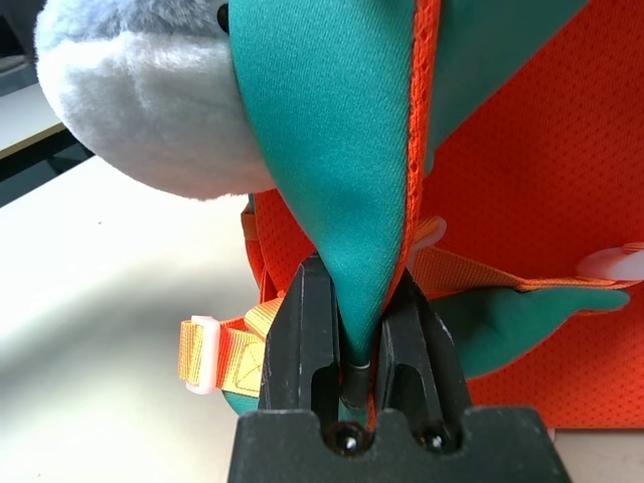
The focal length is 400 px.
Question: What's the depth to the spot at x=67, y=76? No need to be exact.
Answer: The spot at x=67, y=76 sits about 11 centimeters away.

